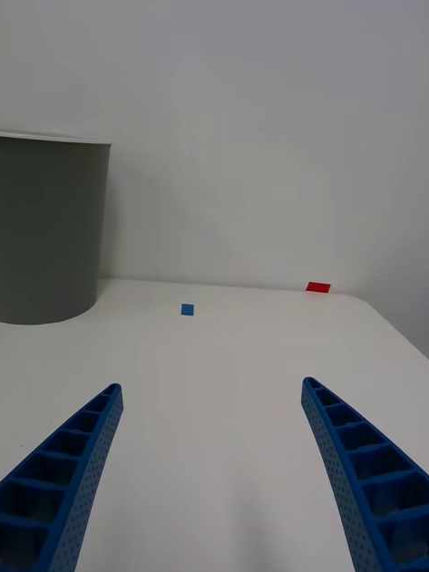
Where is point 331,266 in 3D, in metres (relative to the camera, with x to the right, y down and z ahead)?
(0.219, -0.037, 0.670)

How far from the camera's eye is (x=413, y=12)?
51.2 cm

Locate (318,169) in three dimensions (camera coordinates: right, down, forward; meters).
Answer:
(0.173, -0.193, 0.594)

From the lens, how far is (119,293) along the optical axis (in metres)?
0.576

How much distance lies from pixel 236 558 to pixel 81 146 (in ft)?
1.338

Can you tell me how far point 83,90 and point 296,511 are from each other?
57.6 cm

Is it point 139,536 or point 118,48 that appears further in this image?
point 118,48

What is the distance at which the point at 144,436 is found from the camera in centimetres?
30.9

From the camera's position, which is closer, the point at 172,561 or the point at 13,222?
the point at 172,561

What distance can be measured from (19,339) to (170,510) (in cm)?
28.4

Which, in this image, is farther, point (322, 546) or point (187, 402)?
point (187, 402)

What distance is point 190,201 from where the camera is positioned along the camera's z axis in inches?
23.45

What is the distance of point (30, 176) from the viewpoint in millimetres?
379

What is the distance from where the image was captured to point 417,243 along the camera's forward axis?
2.193ft

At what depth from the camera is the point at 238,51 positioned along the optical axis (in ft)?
1.679

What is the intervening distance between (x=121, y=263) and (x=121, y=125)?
0.734 ft

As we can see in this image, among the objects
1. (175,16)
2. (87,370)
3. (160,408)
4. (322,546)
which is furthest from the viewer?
(175,16)

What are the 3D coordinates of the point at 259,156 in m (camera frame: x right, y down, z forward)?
(0.073, -0.209, 0.576)

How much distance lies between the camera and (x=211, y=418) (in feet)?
1.119

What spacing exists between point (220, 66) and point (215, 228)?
0.243m

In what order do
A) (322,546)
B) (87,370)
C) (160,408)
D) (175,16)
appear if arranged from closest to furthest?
1. (322,546)
2. (160,408)
3. (87,370)
4. (175,16)

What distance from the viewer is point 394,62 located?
53.5 cm

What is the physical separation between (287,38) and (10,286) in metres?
0.509
